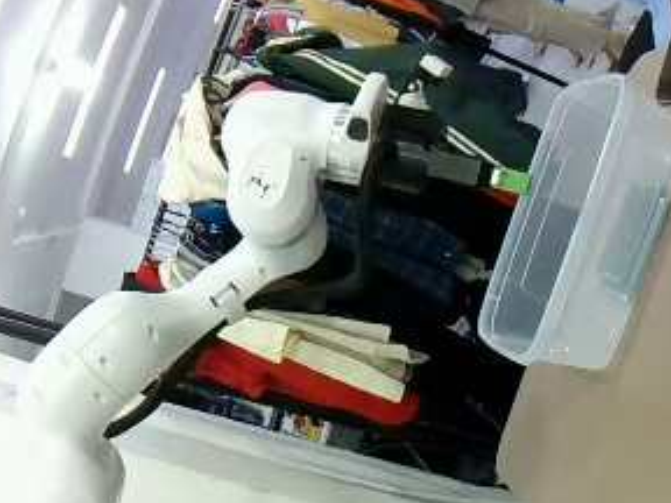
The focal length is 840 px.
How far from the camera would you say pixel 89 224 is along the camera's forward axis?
5.025 meters

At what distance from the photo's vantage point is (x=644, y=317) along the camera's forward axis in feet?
2.743

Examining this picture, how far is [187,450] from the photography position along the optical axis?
179.7 cm

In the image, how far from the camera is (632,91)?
816 millimetres

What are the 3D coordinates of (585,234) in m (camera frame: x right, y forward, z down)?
(0.251, 0.828, -0.021)

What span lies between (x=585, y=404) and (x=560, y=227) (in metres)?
0.227

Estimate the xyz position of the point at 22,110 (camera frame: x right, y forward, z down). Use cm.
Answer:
(-132.1, 337.5, -61.7)

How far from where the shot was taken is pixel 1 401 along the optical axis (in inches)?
61.22

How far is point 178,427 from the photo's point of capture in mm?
1877

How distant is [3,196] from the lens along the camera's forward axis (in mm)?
3473

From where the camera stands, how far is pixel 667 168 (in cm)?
84.4

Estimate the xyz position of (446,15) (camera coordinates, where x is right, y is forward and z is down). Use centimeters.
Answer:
(36.6, 287.1, -83.6)

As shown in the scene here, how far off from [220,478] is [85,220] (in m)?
3.562

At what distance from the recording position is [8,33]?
2999 millimetres
